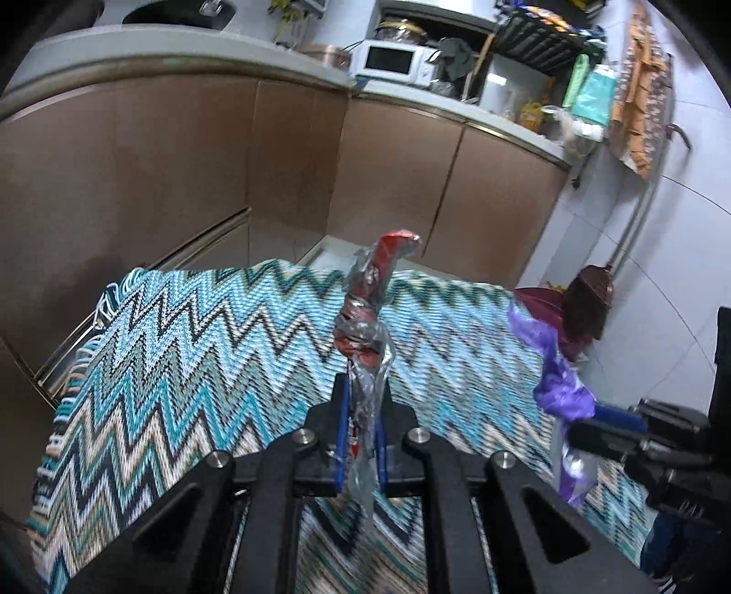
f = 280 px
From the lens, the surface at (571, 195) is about 29.9in away.
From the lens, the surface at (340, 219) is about 46.7in away.
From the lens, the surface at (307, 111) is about 25.2in away.
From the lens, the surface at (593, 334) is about 21.1in away.
